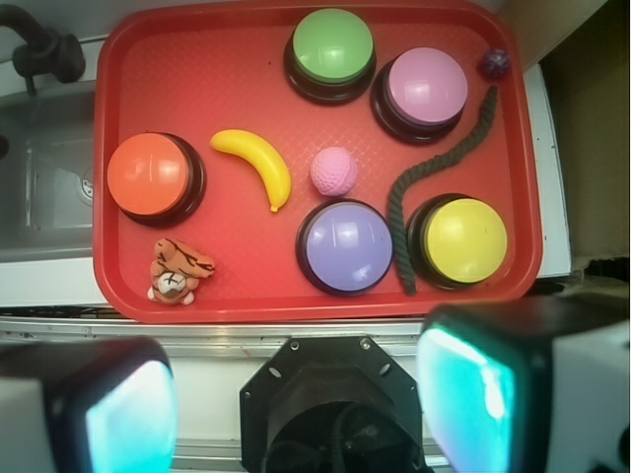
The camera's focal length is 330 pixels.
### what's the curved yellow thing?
It's a toy banana.

### Depth reading at pixel (140, 102)? Give it in inches.
12 inches

### Can you tell if the red tray at (129, 58) is more than 20 inches away from the camera?
Nope

### Estimate the camera's range to pixel (261, 417). Give it in inches.
10 inches

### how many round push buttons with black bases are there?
five buttons

### Based on this photo, what's the distance between pixel (205, 212) and the red tray at (129, 58)? Give it in inches.
7 inches

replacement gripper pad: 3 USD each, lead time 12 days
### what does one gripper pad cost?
3 USD

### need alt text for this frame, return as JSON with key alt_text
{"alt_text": "Top-down view of a red surface holding several round coloured objects and a few small toys, next to a sink"}

